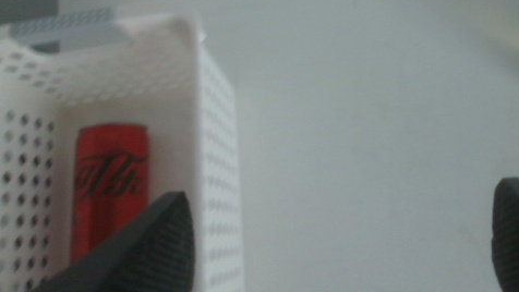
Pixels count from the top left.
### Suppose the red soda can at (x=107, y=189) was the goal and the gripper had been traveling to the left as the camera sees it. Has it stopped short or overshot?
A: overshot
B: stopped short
B

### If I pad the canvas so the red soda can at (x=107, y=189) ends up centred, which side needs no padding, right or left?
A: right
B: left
A

